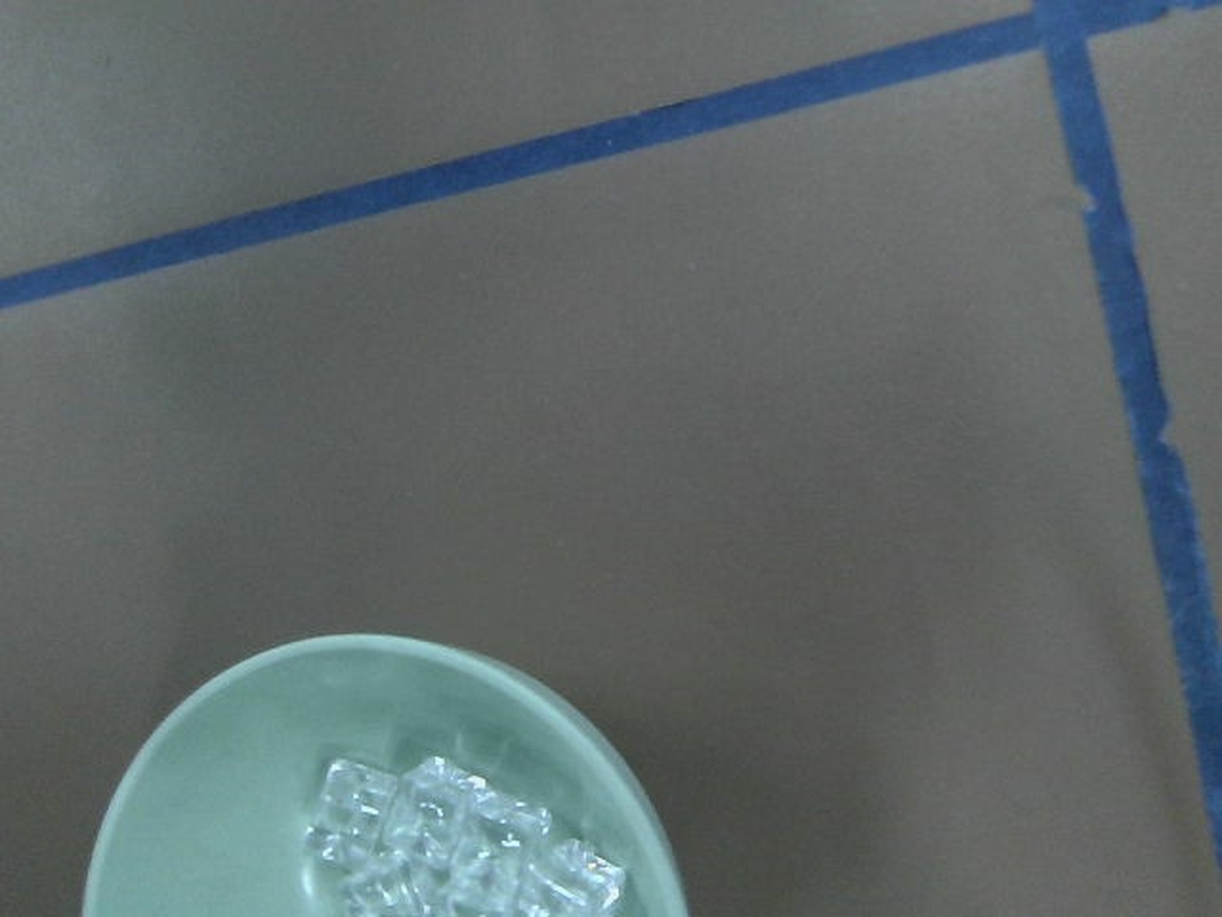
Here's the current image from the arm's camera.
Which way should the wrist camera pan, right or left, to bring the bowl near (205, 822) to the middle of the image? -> Left
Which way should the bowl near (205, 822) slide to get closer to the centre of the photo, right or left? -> Right
